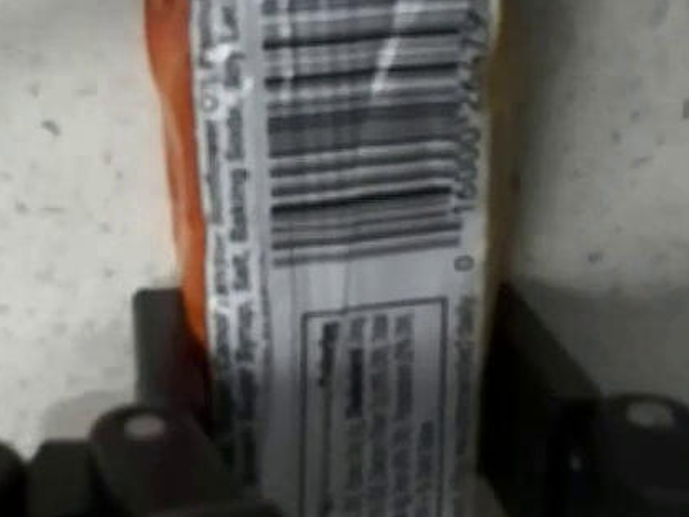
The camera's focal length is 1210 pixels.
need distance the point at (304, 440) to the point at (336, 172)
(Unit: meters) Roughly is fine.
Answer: 0.03 m.
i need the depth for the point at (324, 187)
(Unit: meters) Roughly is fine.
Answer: 0.15 m.
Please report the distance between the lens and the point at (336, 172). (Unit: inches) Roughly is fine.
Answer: 6 in.
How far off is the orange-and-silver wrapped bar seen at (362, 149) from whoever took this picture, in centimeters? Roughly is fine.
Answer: 14 cm.
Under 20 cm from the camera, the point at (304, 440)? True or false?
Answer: True.
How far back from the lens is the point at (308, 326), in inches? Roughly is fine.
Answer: 6 in.
